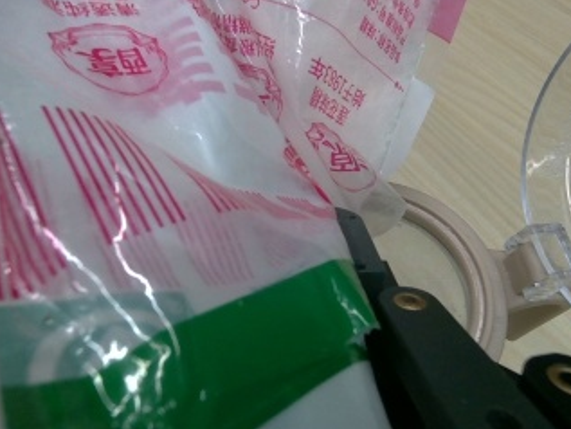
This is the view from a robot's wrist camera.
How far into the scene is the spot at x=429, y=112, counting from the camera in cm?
27.7 cm

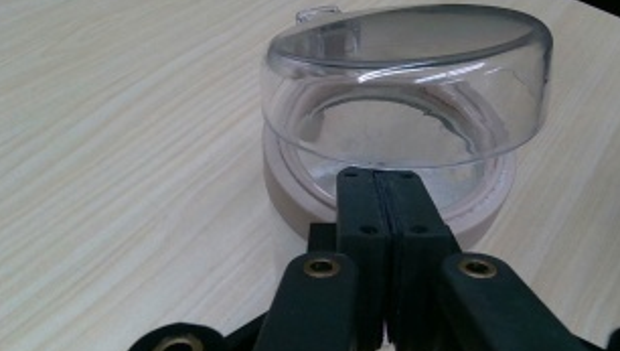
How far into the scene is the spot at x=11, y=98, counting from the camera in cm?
27.9 cm

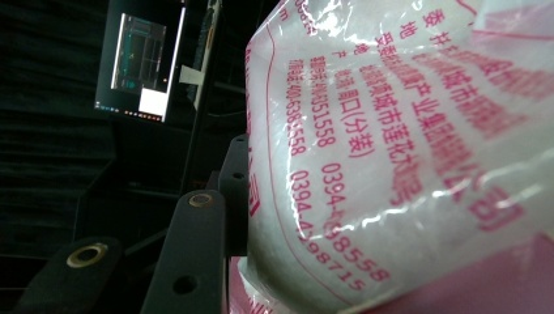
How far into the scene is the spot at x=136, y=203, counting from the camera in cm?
163.7 cm

